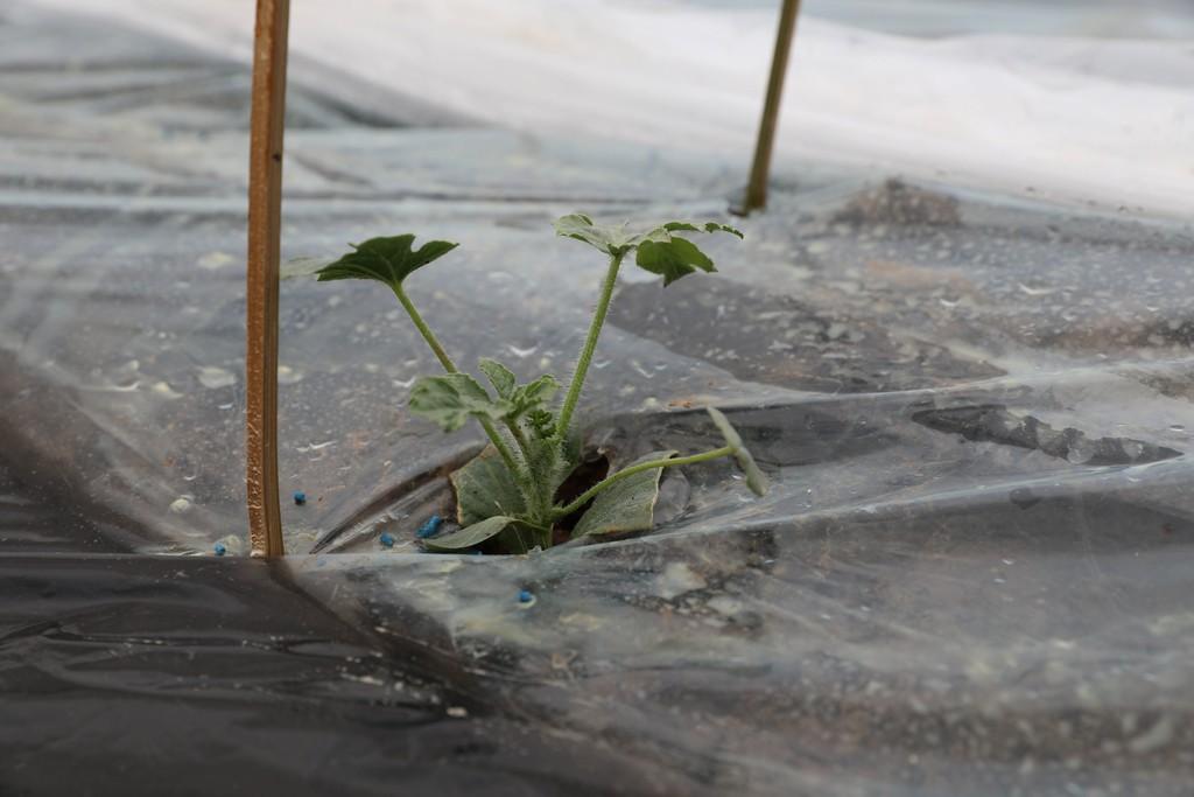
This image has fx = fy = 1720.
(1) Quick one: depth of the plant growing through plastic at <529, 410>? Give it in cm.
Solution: Approximately 55.6 centimetres
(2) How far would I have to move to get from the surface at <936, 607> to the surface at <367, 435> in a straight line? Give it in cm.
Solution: Approximately 23.6 centimetres
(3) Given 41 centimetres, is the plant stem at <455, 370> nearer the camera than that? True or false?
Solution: False
